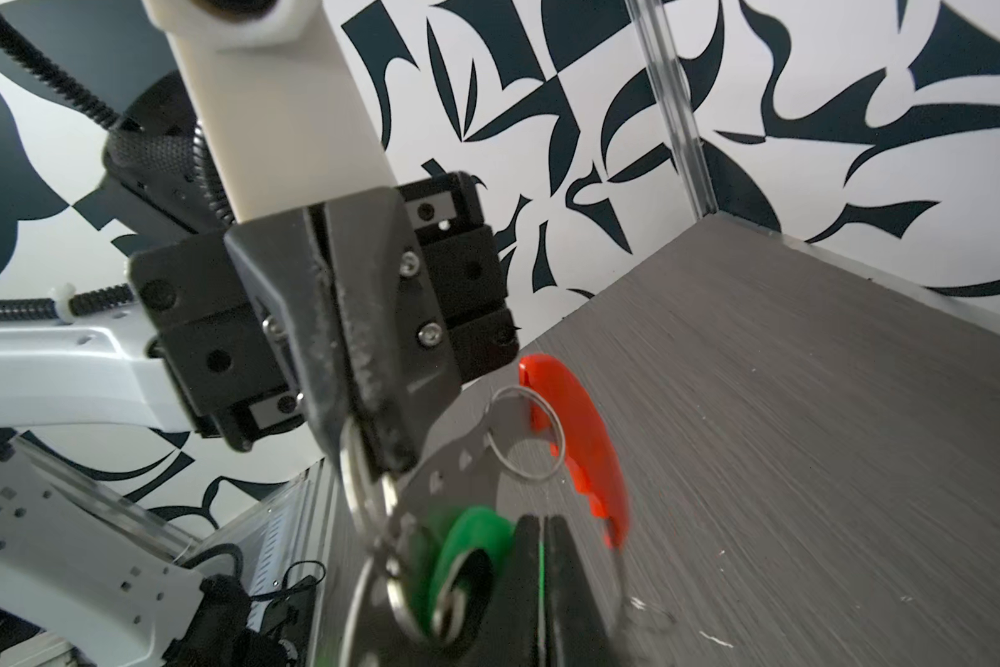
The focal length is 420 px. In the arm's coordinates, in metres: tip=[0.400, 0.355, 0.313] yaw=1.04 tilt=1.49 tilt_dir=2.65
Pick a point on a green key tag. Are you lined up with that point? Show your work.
Green key tag: pixel (472, 542)
Going straight down, the gripper lands at: (549, 534)
Offset right in the image ≈ -0.014 m
Offset up in the image ≈ -0.004 m
Image right, in the arm's axes = (cos(yaw), sin(yaw)) = (cos(1.04), sin(1.04)) = (0.506, 0.862)
Image up, in the arm's axes = (-sin(yaw), cos(yaw)) = (-0.862, 0.506)
Move = offset right · image right + offset up · image up = -0.014 · (0.506, 0.862) + (-0.004) · (-0.862, 0.506) = (-0.004, -0.014) m
Goal = tip + move = (0.400, 0.355) + (-0.004, -0.014) = (0.396, 0.341) m
Length of the move = √((-0.004)² + (-0.014)²) = 0.015 m
Lined up (within 0.02 m)? 0.015 < 0.02, so yes
